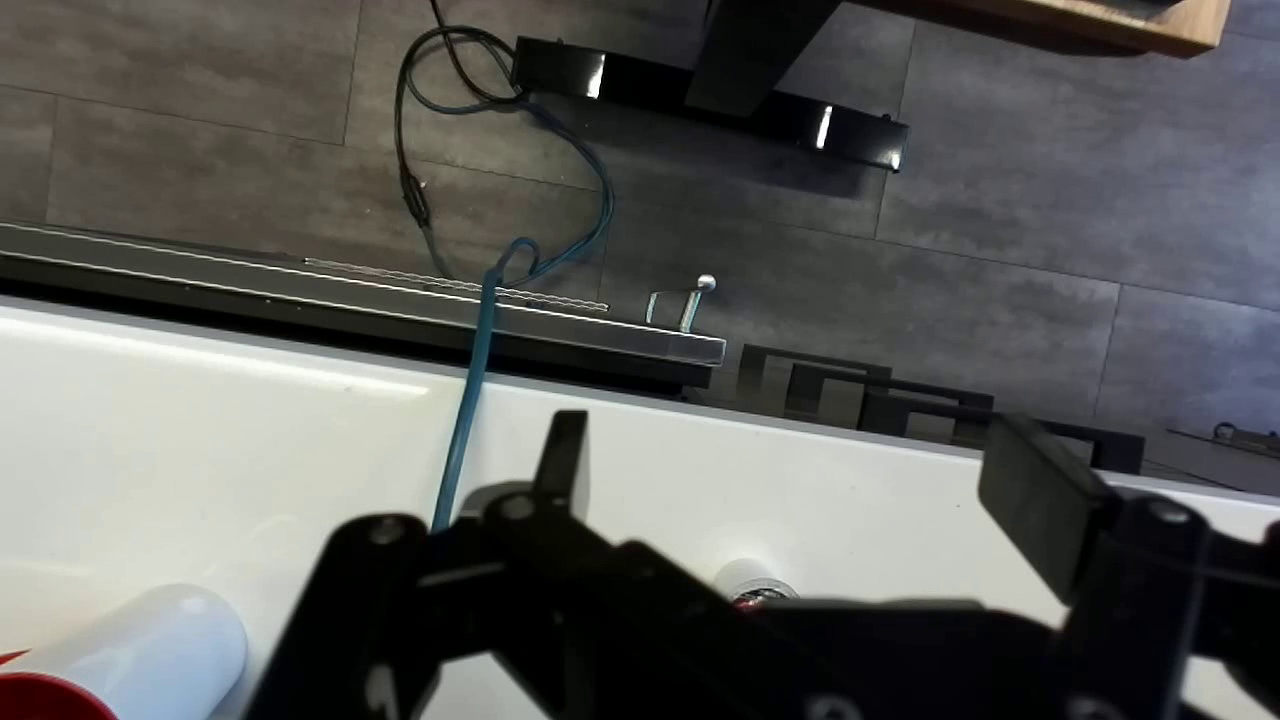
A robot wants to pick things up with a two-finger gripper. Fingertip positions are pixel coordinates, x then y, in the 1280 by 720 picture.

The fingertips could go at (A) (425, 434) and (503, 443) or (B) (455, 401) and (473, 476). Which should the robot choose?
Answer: A

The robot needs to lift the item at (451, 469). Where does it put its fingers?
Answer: [[439, 428], [492, 437]]

